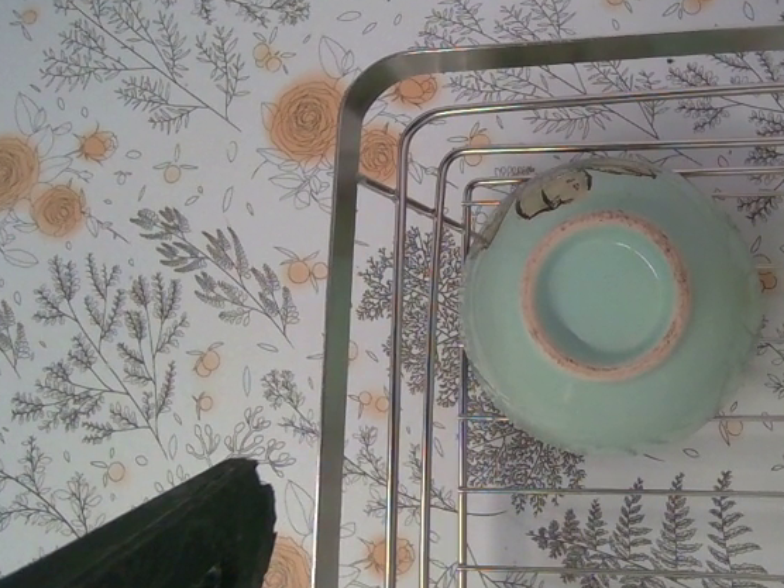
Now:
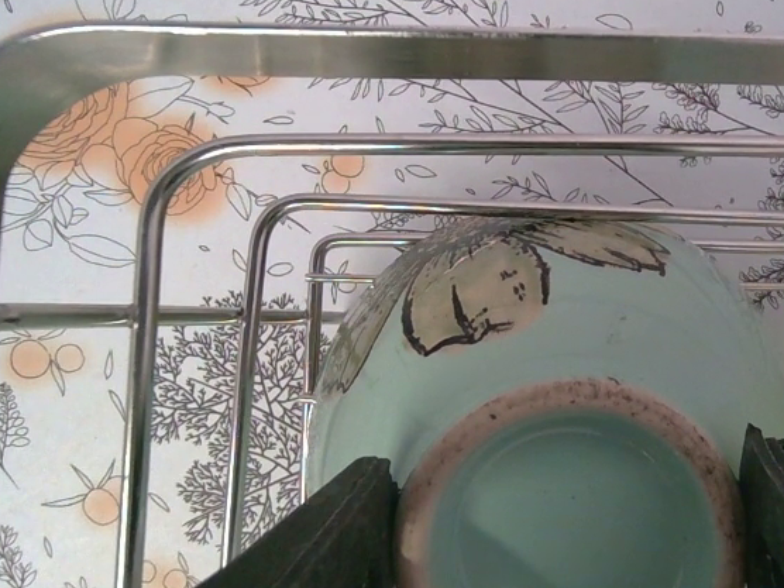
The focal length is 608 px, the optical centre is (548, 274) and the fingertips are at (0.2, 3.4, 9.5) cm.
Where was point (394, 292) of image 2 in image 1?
[510, 201]
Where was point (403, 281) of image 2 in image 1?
[515, 196]
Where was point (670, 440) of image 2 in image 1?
[648, 237]
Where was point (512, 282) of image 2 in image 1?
[572, 183]
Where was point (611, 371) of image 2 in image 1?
[619, 208]
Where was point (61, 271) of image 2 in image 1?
[314, 219]
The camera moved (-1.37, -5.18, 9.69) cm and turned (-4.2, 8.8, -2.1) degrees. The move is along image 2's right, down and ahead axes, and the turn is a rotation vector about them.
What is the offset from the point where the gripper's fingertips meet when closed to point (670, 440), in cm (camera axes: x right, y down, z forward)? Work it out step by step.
Match in image 1: (648, 237)
Lens distortion: small
Without the rotation = (648, 237) rotated by (4.2, -8.8, 2.1) degrees = (556, 195)
Parallax in y = 195 - 440 = -245 px
Pixels from centre = 195 - 274 = -79 px
Depth = (focal length × move down - pixels from centre × move ahead) / parallax = (608 × (-5.18) - (-79) × 9.69) / (-245) = (-3149.44 - (-765.51)) / (-245) = -2383.93 / (-245) = 9.7 cm
Right of the camera = (x - centre x) × depth / focal length = (670 - 548) × 9.7 / 608 = 1.9 cm
Down from the camera = (y - centre y) × depth / focal length = (440 - 274) × 9.7 / 608 = 2.6 cm
Offset = (right, down, depth) - fingertips = (1.9, 2.6, 9.7) - (0.2, 3.4, 9.5) = (1.7, -0.8, 0.2) cm
Would closing now pinch that exact spot? maybe
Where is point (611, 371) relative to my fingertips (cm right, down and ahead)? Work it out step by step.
Match in image 1: (619, 208)
Lens distortion: small
Without the rotation = (619, 208) rotated by (4.2, -8.8, 2.1) degrees = (529, 164)
Parallax in y = 164 - 371 = -207 px
Pixels from centre = 164 - 274 = -110 px
Depth = (focal length × move down - pixels from centre × move ahead) / parallax = (608 × (-5.18) - (-110) × 9.69) / (-207) = (-3149.44 - (-1065.9)) / (-207) = -2083.54 / (-207) = 10.1 cm
Right of the camera = (x - centre x) × depth / focal length = (611 - 548) × 10.1 / 608 = 1.0 cm
Down from the camera = (y - centre y) × depth / focal length = (371 - 274) × 10.1 / 608 = 1.6 cm
Offset = (right, down, depth) - fingertips = (1.0, 1.6, 10.1) - (0.2, 3.4, 9.5) = (0.8, -1.8, 0.6) cm
Would closing now pinch that exact spot? maybe
